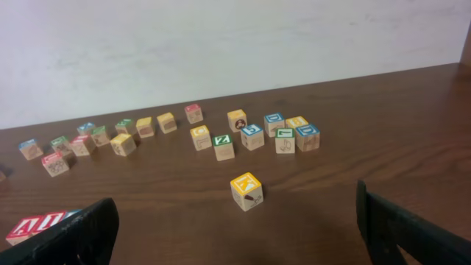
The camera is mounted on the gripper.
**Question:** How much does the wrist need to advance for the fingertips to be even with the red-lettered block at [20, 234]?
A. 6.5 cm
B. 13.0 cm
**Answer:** B

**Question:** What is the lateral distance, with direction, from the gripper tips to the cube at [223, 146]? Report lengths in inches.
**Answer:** left 0.7 in

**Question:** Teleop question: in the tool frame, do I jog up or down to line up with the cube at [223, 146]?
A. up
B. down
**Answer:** B

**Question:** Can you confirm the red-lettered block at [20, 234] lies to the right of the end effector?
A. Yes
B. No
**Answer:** B

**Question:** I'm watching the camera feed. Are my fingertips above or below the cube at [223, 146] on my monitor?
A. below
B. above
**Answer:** A

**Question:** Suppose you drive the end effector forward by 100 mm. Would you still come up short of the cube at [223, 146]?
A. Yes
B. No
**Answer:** A

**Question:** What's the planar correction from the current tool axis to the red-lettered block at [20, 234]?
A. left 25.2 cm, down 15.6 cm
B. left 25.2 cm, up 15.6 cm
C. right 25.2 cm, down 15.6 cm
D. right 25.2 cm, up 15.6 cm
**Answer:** A

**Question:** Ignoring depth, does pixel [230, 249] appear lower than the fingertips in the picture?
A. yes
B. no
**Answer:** A

